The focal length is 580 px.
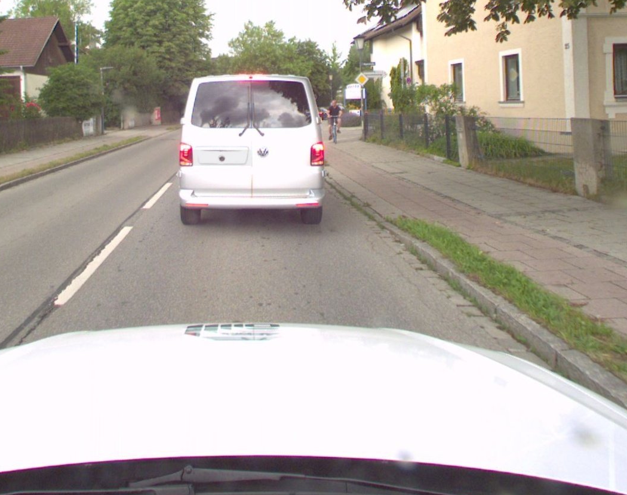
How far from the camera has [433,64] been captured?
22891mm

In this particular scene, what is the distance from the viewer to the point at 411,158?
15.6 metres

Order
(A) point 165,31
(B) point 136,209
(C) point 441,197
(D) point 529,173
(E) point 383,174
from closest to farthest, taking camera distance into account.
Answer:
(B) point 136,209 < (C) point 441,197 < (D) point 529,173 < (E) point 383,174 < (A) point 165,31

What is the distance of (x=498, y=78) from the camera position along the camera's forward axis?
1833cm

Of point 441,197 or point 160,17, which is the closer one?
point 441,197

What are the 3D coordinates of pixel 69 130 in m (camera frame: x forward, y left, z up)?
(24.61, 11.09, 5.00)

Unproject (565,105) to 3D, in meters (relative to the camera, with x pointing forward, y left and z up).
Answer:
(15.45, -6.28, 3.63)

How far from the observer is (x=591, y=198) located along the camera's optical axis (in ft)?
29.0

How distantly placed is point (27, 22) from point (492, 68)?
3780 cm

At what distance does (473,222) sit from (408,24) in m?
36.7

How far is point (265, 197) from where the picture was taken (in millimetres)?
6940

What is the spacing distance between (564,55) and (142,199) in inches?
449

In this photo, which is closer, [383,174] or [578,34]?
[383,174]

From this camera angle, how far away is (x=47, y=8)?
140ft

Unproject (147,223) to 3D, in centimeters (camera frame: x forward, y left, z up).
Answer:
(753, 221, 29)

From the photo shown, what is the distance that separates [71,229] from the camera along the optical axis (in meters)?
7.20

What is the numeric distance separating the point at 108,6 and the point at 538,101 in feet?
149

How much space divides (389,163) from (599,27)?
609 cm

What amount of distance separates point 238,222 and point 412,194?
12.3ft

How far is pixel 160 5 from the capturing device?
4722cm

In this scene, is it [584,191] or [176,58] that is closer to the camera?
[584,191]

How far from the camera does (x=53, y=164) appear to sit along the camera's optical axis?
45.6 feet

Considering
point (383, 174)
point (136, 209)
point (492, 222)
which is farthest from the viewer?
point (383, 174)
